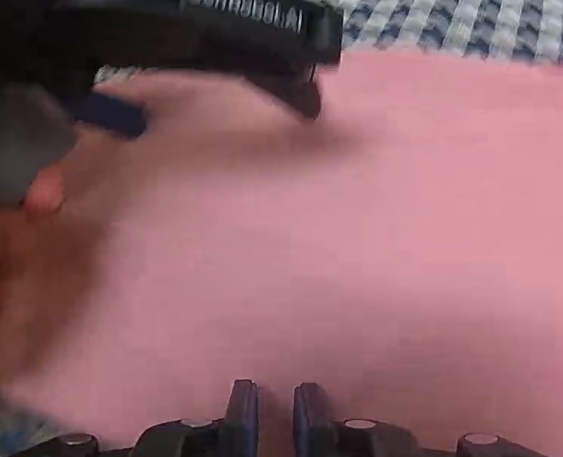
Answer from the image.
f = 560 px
The surface at (373, 107) or the surface at (161, 27): which one is farther away from the camera? the surface at (373, 107)
How far from the camera would you say the surface at (414, 85) is? The camera is 24.9 cm from the surface at (414, 85).
If you measured straight from the surface at (481, 55) to the surface at (370, 15) with a ruler, what would you get? Roughly 7.6 cm in a straight line.
If you stretched a string from the surface at (467, 95) straight to the surface at (414, 85), how long would it be? About 2.5 cm.
What's farther from the viewpoint: the surface at (370, 15) or the surface at (467, 95)? It's the surface at (370, 15).
Estimate how far the surface at (516, 104) lies from the surface at (373, 107) in the physical scene. My estimate is 6.3 cm.
